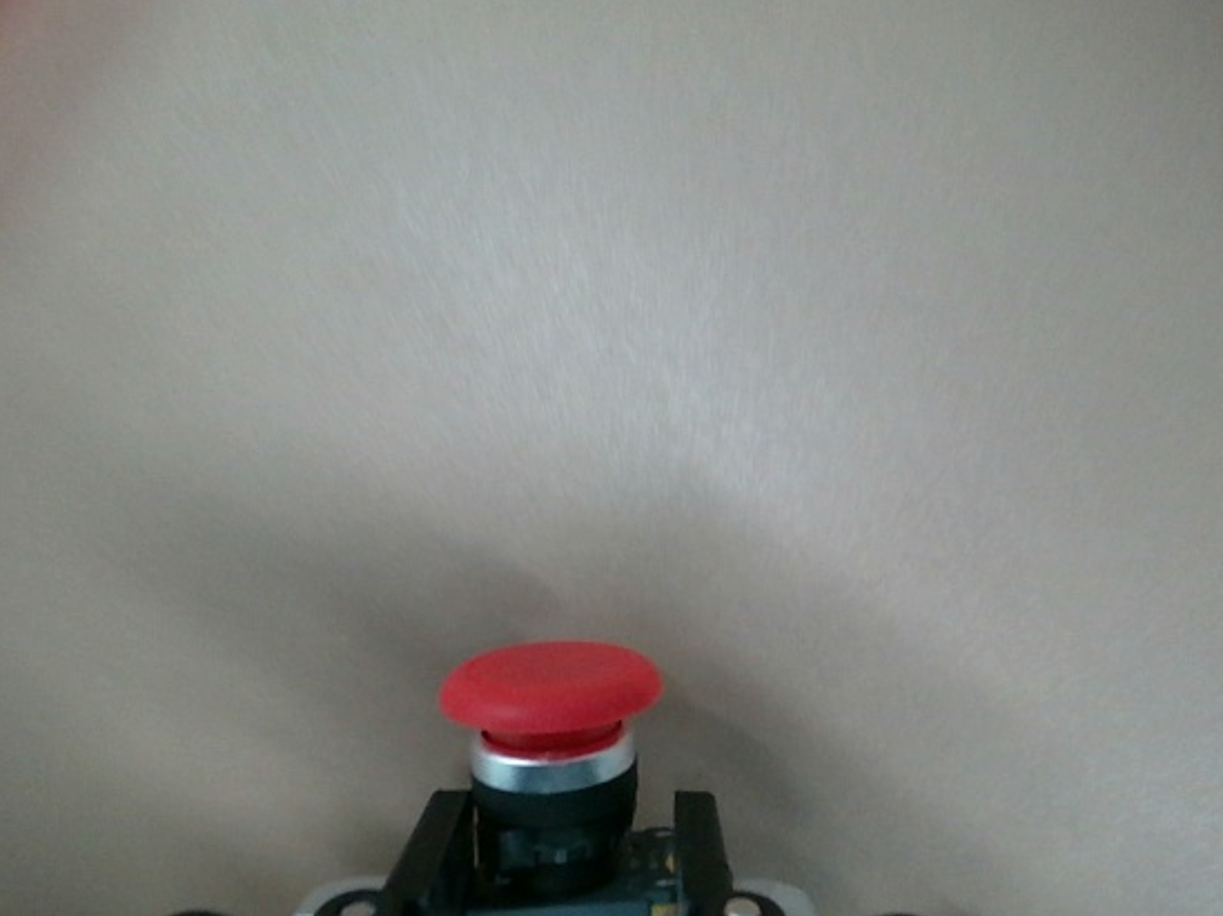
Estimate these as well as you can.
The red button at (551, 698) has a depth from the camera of 14cm.
